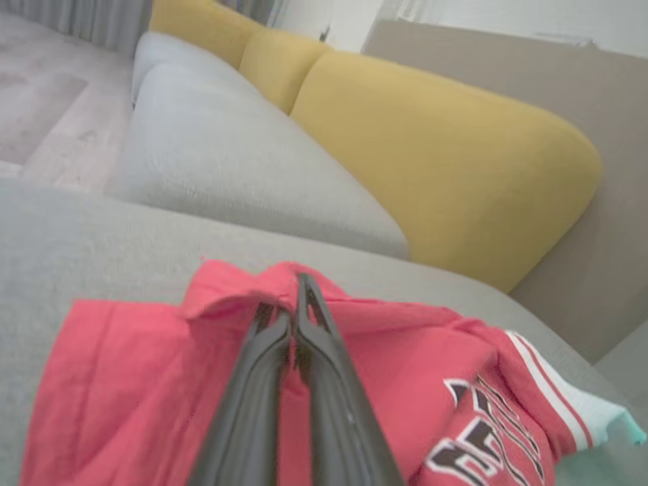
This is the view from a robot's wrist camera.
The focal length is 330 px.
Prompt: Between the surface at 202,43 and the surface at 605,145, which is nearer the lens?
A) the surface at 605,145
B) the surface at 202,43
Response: A)

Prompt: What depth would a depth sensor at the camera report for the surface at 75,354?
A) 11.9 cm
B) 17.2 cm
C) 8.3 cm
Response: A)

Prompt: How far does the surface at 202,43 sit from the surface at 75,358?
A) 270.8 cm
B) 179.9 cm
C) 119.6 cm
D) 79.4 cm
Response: A)

